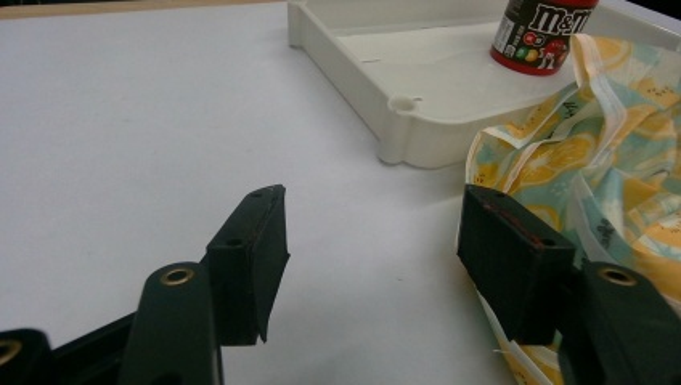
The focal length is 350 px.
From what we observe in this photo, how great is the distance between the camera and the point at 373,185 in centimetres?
19.8

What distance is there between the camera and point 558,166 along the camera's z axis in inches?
5.98

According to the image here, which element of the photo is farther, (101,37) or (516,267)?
(101,37)

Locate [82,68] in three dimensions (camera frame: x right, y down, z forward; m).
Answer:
(-0.189, -0.091, 0.252)

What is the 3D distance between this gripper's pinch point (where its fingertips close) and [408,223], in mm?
72

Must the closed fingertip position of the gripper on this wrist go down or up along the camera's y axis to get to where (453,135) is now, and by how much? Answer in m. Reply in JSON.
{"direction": "up", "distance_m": 0.039}

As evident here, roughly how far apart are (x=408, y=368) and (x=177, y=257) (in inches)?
4.24

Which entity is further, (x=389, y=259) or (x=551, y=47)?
(x=551, y=47)

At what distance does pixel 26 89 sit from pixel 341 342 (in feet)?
0.85

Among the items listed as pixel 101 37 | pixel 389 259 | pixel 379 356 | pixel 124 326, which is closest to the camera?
pixel 124 326

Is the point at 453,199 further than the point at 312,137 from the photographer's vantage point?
No

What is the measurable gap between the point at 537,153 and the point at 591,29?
0.31 meters

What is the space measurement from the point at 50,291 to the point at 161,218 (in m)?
0.05

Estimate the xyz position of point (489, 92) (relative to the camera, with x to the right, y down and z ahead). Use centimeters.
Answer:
(12.0, -8.2, 28.2)

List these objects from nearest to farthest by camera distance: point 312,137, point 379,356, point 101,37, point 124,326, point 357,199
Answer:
1. point 124,326
2. point 379,356
3. point 357,199
4. point 312,137
5. point 101,37

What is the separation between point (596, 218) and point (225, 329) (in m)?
0.11

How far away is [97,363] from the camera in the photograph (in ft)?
0.20

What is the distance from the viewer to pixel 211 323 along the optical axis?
0.183ft

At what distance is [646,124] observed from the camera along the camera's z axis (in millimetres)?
150

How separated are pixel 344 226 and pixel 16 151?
0.18 metres

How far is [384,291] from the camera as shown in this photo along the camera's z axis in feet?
0.50

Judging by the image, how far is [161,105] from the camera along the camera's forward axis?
0.756ft

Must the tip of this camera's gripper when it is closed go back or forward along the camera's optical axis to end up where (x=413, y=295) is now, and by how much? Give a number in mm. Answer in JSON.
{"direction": "forward", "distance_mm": 39}

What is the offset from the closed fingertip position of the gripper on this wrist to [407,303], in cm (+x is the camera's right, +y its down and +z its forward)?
(1.9, 4.0, 3.6)

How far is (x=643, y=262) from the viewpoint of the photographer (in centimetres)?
7.8

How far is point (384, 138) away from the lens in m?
0.20

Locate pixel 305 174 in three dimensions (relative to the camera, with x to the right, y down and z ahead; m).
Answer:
(-0.020, -0.011, 0.199)
